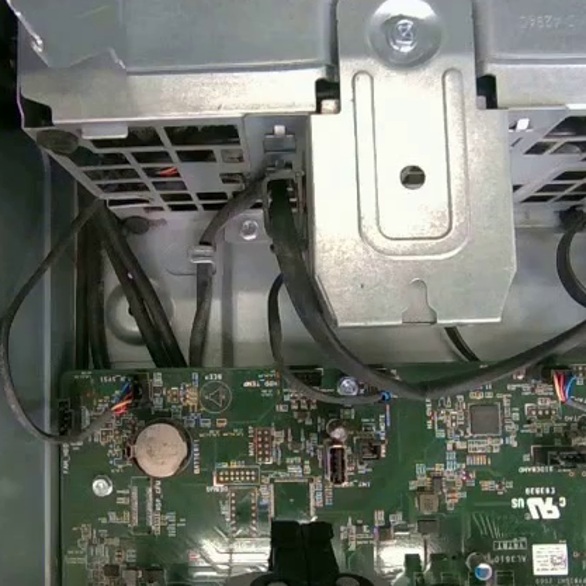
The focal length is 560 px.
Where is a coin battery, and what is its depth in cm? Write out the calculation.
Pixel: (160, 444)
Edges: (141, 431), (179, 469)
Span in the image = √((179 - 141)² + (469 - 431)²) = 54 px
Actual span ≈ 2.0 cm
Distance from the camera = focal length · actual span / span in the image = 560 · 2.0 / 54 = 20.7 cm
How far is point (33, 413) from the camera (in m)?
0.196
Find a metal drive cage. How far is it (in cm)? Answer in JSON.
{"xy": [408, 153], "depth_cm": 13.5}
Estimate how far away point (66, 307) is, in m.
0.223
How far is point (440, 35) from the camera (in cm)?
13.6
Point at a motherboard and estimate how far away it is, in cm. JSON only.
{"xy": [243, 477], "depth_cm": 21.2}
